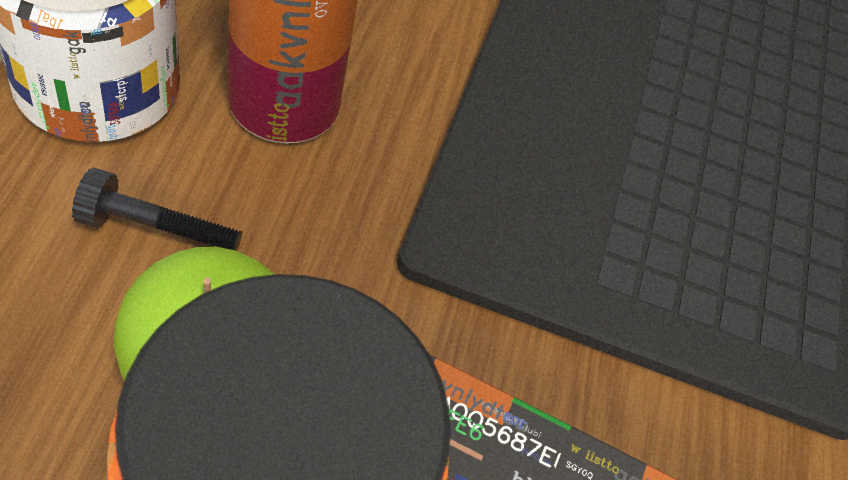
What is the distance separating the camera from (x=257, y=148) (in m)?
0.43

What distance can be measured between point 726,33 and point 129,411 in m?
0.42

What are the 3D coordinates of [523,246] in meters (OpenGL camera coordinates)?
(0.044, -0.003, -0.415)

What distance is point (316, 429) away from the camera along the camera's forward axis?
0.21 m

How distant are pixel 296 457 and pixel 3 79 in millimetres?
302

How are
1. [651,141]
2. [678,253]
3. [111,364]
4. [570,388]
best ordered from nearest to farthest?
[111,364] < [570,388] < [678,253] < [651,141]

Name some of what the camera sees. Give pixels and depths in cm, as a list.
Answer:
- bolt (107,203): 38.4 cm

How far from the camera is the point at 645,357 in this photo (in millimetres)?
398

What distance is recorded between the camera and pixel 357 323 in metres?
0.23

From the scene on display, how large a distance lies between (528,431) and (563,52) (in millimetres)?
224

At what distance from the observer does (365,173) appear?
17.17 inches

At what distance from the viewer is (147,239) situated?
0.40m

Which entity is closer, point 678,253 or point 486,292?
point 486,292

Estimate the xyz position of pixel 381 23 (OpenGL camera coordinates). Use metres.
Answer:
(-0.022, 0.114, -0.491)

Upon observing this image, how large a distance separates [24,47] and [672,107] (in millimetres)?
306

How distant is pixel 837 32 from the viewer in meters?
0.54

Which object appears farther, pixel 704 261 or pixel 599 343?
pixel 704 261

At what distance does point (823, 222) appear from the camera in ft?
1.49
